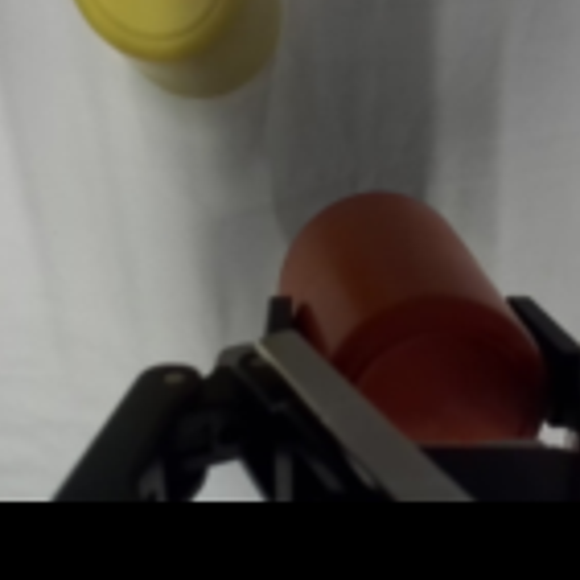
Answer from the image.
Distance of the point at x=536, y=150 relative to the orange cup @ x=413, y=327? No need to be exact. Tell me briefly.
Somewhere around 7 inches.

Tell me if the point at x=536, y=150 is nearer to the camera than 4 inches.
No

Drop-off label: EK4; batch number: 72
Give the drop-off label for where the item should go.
The drop-off label is EK4.

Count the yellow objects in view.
There is one yellow object, partly cut off by the top edge.

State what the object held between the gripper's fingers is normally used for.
It looks like a cup, which is normally used for holding drinks.

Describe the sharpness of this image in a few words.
Blurry and low in detail.

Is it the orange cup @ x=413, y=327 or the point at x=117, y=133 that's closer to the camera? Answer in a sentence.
The orange cup @ x=413, y=327 is nearer the lens.

